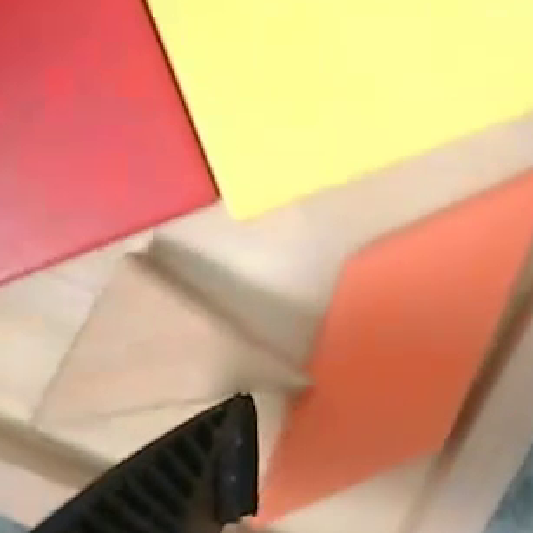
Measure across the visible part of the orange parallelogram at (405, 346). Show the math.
Actual size ≈ 2.8 cm
Edges: (326, 313), (476, 376)
Apparent size = √((476 − 326)² + (376 − 313)²) = 163 px
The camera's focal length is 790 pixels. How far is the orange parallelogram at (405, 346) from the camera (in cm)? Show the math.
Distance from the camera = focal length × actual size ÷ apparent size = 790 × 2.8 ÷ 163 = 13.6 cm
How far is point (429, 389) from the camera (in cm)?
13.6
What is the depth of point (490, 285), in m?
0.13
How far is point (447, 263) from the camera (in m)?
0.13
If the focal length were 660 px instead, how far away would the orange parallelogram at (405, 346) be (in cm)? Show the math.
Distance from the camera = focal length × actual size ÷ apparent size = 660 × 2.8 ÷ 163 = 11.3 cm
